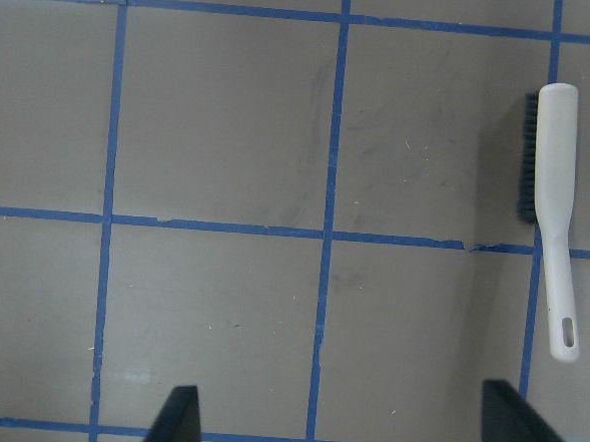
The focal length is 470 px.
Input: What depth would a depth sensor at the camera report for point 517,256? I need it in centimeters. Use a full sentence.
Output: The camera is separated from point 517,256 by 51.7 cm.
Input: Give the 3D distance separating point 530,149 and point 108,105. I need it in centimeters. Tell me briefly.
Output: Straight-line distance, point 530,149 to point 108,105: 46.5 cm.
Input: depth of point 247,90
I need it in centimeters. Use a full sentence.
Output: Relative to the camera, point 247,90 sits at a depth of 51.0 cm.
